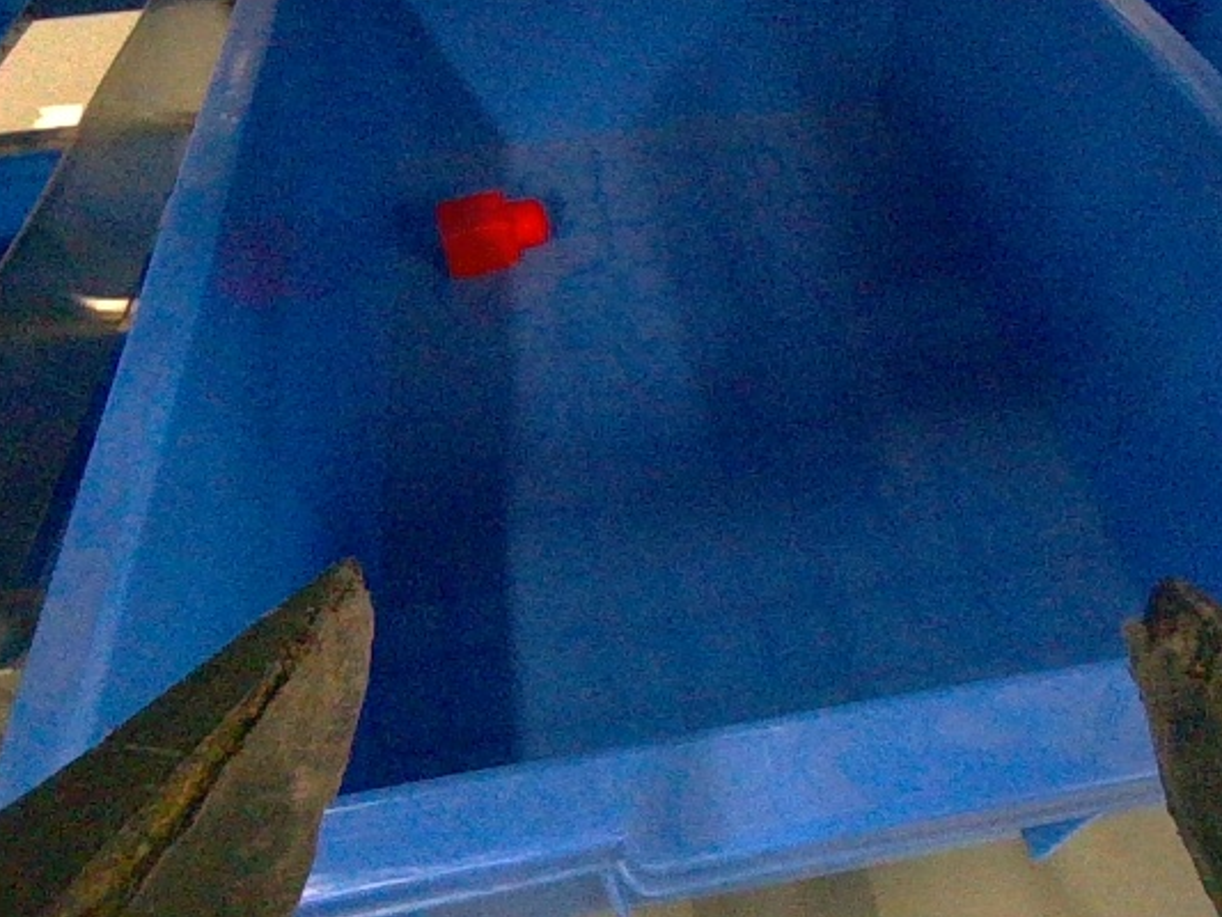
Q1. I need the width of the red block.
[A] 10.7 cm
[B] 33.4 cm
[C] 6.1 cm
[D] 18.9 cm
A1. C

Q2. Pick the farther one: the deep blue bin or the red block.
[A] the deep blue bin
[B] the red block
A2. B

